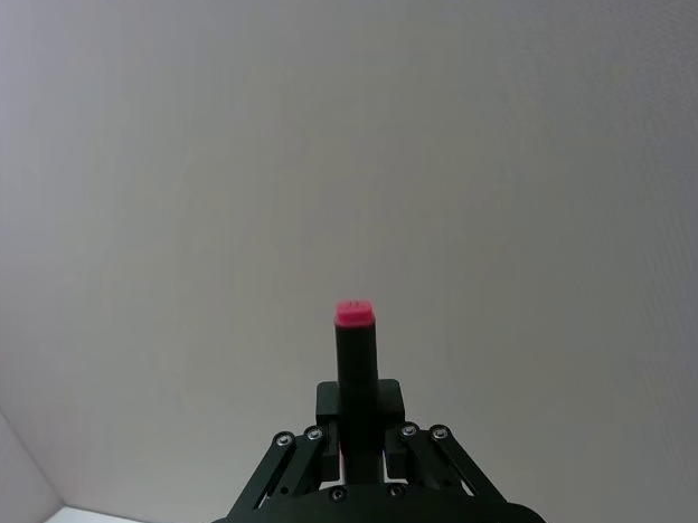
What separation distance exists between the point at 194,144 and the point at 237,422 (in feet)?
0.796

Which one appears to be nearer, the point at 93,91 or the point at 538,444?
the point at 538,444

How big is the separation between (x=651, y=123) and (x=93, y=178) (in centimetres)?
36.4

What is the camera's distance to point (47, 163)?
0.365 m

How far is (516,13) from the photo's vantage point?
0.175 meters

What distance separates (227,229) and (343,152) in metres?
0.110

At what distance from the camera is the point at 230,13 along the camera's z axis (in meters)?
0.234

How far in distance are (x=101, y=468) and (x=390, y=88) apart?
2.104 ft

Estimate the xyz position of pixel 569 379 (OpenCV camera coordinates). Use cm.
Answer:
(11.2, 6.0, 22.3)

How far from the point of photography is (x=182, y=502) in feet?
1.663

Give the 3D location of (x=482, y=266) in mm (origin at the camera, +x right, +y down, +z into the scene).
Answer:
(68, 3, 223)

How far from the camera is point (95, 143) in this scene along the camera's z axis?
327 millimetres

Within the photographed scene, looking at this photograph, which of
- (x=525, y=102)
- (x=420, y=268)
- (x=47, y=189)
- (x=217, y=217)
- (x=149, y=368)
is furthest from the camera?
(x=149, y=368)

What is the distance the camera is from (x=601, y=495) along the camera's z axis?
0.240 m

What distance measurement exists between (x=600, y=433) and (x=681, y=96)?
16.3 cm

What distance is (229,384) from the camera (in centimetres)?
37.1

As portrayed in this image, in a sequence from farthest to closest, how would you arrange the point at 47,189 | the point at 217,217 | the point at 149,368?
the point at 149,368 > the point at 47,189 > the point at 217,217

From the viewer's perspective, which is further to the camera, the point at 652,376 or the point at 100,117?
the point at 100,117

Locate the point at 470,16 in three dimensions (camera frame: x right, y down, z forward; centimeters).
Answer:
(5.1, -10.2, 18.3)

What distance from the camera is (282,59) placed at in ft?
0.759

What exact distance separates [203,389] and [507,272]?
294 mm

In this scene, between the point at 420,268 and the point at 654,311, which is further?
the point at 420,268

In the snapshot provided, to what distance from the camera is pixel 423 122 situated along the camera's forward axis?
0.210 meters
